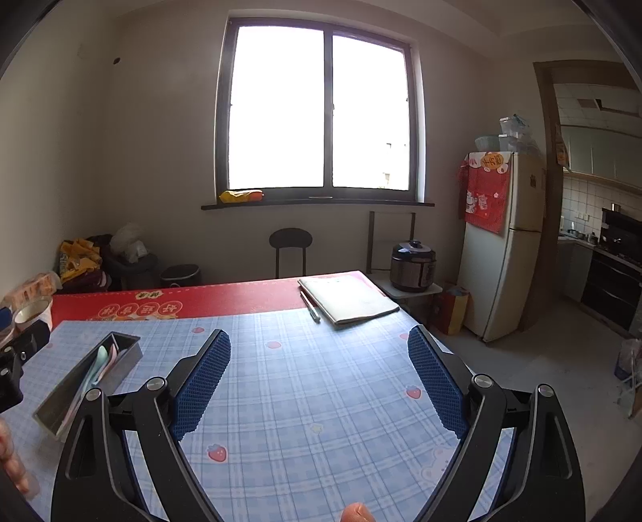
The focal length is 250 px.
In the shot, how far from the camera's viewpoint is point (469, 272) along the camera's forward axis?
1623mm

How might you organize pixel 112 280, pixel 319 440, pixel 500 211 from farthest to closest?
1. pixel 500 211
2. pixel 112 280
3. pixel 319 440

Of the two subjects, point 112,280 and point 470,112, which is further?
point 470,112

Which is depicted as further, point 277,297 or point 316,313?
point 277,297

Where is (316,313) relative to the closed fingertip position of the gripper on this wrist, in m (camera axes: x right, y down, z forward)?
(-0.002, 0.069, 0.434)

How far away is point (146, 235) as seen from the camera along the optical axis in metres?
1.218

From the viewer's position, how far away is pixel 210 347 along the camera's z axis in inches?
3.62

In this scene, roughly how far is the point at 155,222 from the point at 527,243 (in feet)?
7.880

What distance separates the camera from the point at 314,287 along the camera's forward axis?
68.2cm

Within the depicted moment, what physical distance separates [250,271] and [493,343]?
1.826m

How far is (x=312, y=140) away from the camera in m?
1.471

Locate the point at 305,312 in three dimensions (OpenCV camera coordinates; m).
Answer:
(-0.026, 0.108, 0.583)

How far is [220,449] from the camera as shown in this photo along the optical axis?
233mm

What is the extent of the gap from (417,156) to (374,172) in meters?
0.387

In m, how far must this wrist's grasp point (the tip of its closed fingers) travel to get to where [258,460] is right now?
0.228

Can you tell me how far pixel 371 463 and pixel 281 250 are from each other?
130.0 cm

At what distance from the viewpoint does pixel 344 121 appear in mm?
1485

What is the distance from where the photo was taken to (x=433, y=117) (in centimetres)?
145.2

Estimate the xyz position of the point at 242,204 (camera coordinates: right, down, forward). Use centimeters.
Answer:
(-42.1, -35.4, 133.6)

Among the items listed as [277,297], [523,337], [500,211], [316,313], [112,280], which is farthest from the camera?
[523,337]

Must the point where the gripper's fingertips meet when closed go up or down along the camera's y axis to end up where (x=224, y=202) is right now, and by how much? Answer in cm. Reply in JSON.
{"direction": "up", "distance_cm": 40.9}

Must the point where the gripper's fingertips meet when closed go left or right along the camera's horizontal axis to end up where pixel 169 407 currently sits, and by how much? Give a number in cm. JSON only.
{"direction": "left", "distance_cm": 4.9}

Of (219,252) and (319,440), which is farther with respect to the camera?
(219,252)

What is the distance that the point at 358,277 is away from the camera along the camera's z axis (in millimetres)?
785

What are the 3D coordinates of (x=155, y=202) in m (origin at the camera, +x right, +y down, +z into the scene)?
(-0.938, -0.378, 1.192)

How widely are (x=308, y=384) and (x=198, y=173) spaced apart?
130.8 centimetres

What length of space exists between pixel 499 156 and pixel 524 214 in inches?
16.04
